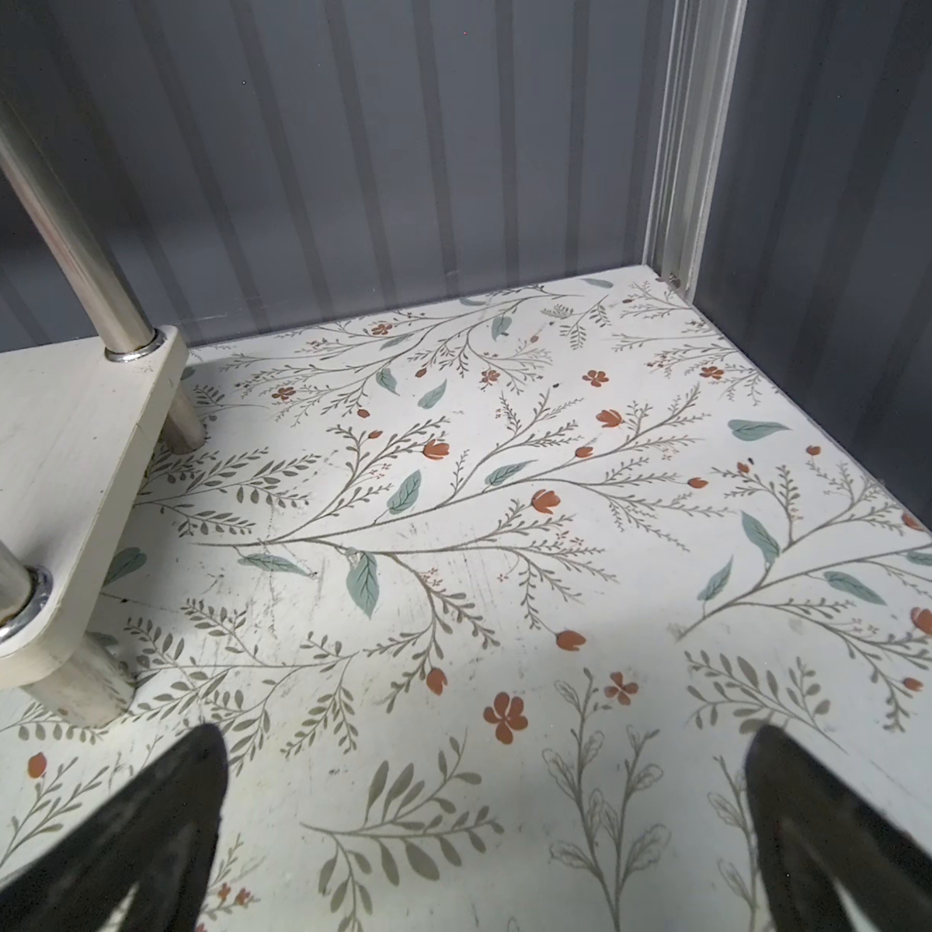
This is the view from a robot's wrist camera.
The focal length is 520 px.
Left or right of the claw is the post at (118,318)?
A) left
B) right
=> A
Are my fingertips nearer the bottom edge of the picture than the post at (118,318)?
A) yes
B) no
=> A
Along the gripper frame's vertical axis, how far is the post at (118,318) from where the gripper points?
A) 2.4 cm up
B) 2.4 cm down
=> A
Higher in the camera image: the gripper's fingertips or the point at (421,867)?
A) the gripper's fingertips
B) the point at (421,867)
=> A
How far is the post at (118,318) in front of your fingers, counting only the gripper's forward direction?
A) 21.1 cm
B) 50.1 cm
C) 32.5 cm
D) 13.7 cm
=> A
